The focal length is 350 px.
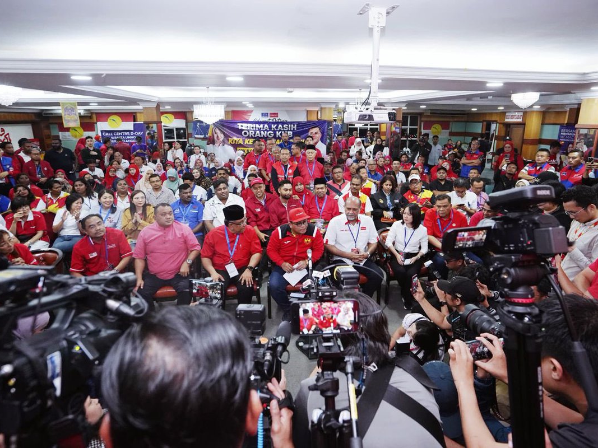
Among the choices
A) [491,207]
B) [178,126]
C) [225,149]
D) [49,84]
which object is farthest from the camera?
[178,126]

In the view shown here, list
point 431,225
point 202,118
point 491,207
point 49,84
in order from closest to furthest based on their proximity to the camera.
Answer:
point 491,207, point 431,225, point 49,84, point 202,118

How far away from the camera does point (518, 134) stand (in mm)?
14264

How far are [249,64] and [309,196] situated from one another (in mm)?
1973

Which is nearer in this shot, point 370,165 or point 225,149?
point 370,165

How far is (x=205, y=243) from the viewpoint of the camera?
381 centimetres

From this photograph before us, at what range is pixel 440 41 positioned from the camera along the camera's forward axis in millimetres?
4171

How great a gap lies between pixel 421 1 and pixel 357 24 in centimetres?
79

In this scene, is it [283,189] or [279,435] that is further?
[283,189]

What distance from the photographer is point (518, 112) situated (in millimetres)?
13814

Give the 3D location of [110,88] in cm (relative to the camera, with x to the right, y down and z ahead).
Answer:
(-404, -291, 769)

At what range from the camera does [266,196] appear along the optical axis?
5159mm

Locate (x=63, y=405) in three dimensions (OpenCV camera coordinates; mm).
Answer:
(-519, 400, 793)

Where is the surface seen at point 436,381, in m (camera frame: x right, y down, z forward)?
(0.66, 0.75, 1.64)

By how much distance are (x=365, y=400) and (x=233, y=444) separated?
65 cm

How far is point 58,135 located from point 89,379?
19488mm

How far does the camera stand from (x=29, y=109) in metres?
14.1

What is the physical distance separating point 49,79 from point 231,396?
6070mm

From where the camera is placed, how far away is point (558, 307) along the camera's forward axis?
4.19 feet

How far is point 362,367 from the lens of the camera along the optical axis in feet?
4.59

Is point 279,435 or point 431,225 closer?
point 279,435

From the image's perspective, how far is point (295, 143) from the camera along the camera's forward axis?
8.96 metres

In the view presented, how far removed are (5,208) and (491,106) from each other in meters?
15.3
